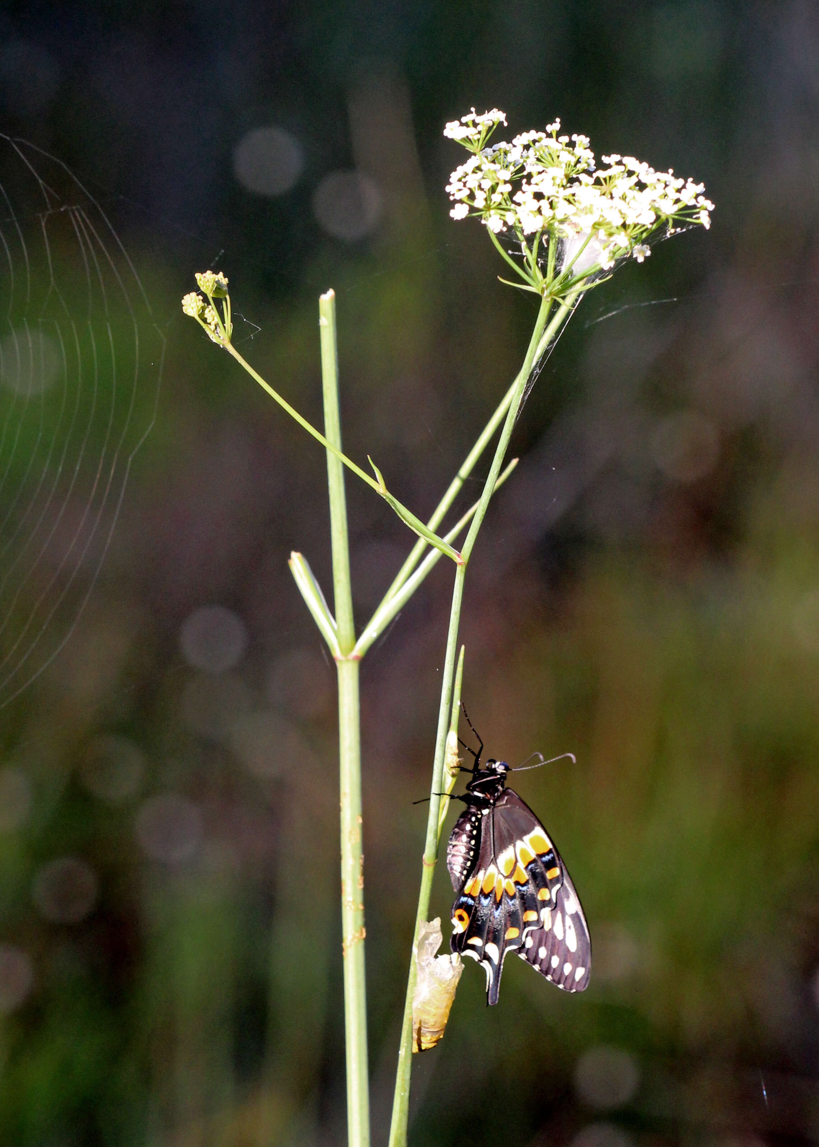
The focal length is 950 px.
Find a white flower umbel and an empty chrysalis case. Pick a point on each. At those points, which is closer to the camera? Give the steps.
White flower umbel: pixel (566, 202), depth: about 20.7 cm
Empty chrysalis case: pixel (432, 988), depth: about 18.6 cm
Comparison: 18.6 < 20.7
Closer: empty chrysalis case
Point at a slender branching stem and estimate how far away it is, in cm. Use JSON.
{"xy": [349, 462], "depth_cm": 19.0}
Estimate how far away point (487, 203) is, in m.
0.214
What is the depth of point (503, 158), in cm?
21.7
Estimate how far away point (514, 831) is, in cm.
30.2
